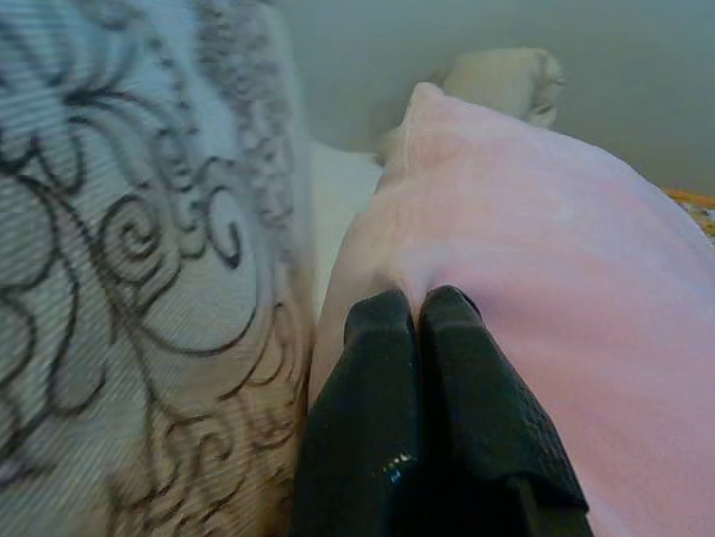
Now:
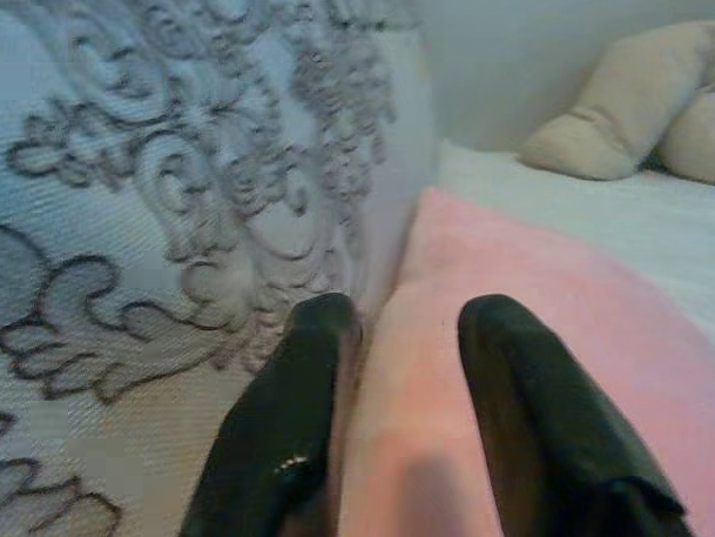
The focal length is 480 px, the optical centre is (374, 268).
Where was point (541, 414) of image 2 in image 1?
on the gripper
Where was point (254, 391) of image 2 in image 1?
on the gripper
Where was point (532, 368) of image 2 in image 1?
on the gripper
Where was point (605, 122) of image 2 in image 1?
hidden
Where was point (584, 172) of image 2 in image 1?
hidden
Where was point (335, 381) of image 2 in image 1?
on the gripper
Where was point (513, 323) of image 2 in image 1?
on the gripper
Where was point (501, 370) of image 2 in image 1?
on the gripper
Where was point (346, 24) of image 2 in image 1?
out of view
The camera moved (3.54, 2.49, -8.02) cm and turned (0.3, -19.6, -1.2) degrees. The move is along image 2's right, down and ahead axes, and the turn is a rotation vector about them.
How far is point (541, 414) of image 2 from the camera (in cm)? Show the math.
Same point in image 1: it moves with the camera, so can't triangulate
Estimated depth ≈ 6.3 cm
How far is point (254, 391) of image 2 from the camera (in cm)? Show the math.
Same point in image 1: it moves with the camera, so can't triangulate
Estimated depth ≈ 6.5 cm
